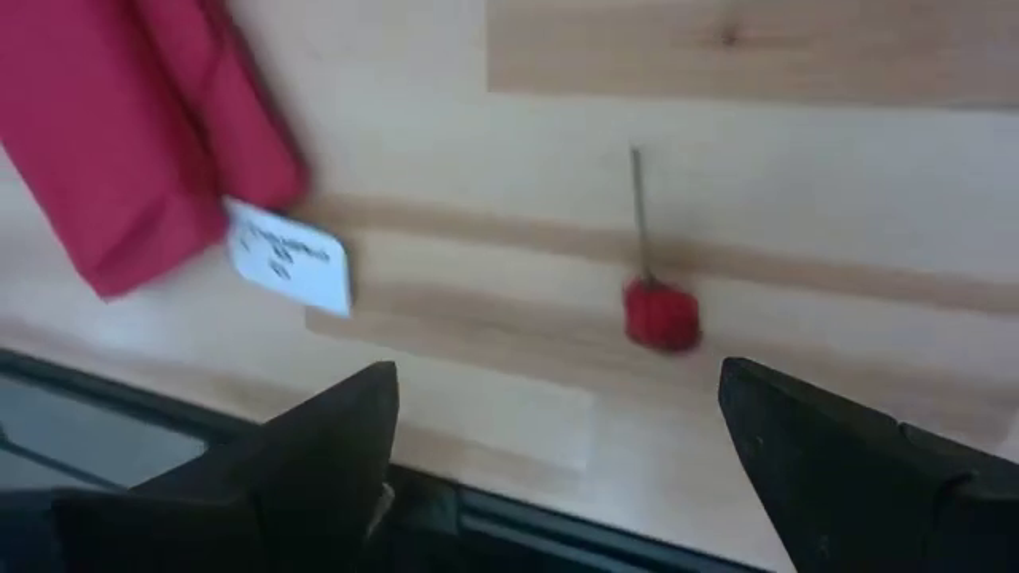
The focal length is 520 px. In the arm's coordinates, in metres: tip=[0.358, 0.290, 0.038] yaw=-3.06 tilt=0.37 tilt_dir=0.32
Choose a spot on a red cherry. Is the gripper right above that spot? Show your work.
Red cherry: at (661, 312)
Spot straight below the gripper: (603, 290)
Offset right in the image ≈ 0.017 m
Offset up in the image ≈ 0.005 m, after correcting for the viewing angle (in raw pixels, the point is below the landing spot)
Image right, in the arm's axes = (cos(yaw), sin(yaw)) = (cos(-3.06), sin(-3.06)) = (-0.997, -0.082)
Image up, in the arm's axes = (-sin(yaw), cos(yaw)) = (0.082, -0.997)
Move = offset right × image right + offset up × image up = 0.017 × (-0.997, -0.082) + 0.005 × (0.082, -0.997) = (-0.017, -0.006) m
New position = tip + move = (0.358, 0.290) + (-0.017, -0.006) = (0.341, 0.284) m
Length of the move = √((-0.017)² + (-0.006)²) = 0.018 m
Lined up (within 0.02 m)? 0.018 < 0.02, so yes
